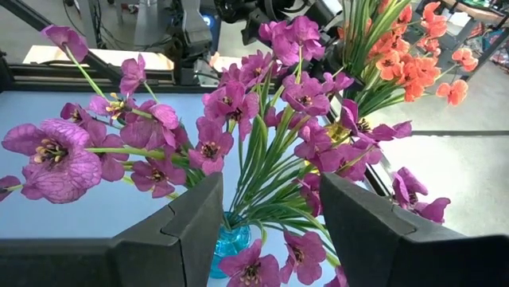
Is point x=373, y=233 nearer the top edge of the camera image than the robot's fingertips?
No.
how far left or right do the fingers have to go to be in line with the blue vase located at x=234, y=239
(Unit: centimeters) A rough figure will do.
Roughly 3cm left.
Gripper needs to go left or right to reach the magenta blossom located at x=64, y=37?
The magenta blossom located at x=64, y=37? left.
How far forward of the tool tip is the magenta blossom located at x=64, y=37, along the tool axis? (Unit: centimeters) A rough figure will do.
Roughly 12cm ahead of the tips.
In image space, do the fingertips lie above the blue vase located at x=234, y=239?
Yes.
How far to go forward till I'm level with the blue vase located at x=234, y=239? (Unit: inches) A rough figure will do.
7in.
